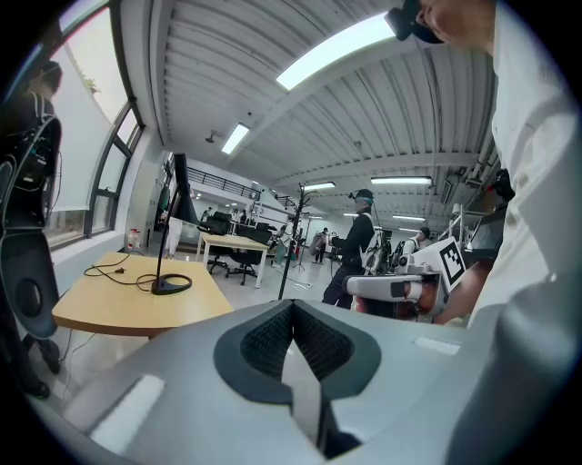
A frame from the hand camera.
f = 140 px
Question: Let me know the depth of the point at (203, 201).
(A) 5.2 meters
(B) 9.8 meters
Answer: A

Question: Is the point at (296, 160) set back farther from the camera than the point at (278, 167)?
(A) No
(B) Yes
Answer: A

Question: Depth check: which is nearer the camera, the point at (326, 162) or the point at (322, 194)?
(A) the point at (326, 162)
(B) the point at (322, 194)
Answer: A

